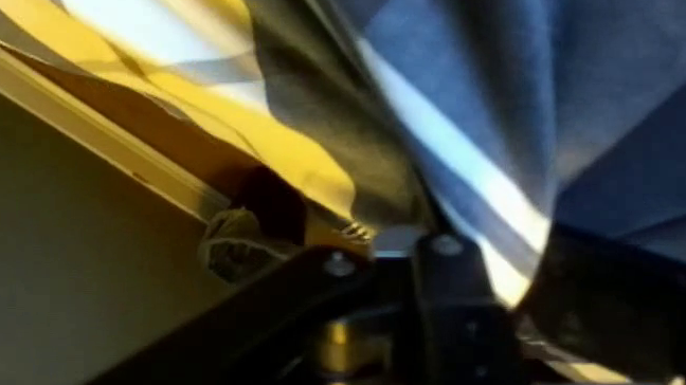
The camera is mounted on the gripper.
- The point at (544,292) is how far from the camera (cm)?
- ~12.1 cm
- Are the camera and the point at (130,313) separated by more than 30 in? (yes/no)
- yes
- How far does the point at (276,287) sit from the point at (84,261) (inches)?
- ~74.7 in
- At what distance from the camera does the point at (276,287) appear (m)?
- ~0.116 m
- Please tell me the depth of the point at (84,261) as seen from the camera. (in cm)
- ~190.0 cm
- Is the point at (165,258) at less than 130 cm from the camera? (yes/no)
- no
